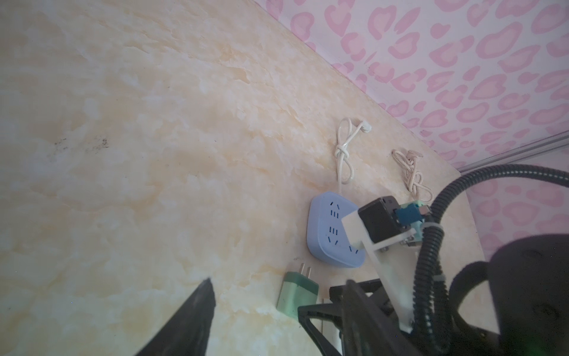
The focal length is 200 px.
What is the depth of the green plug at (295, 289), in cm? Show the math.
Actual size ≈ 4.5 cm
Edges: (282, 286), (317, 295)
Size in pixels = sqrt((317 - 282)^2 + (295 - 286)^2) = 36 px
Depth = focal length * actual size / size in pixels = 200 * 4.5 / 36 = 25.0 cm
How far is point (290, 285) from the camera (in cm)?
24.3
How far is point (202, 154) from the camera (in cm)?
26.6
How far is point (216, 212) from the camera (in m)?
0.249
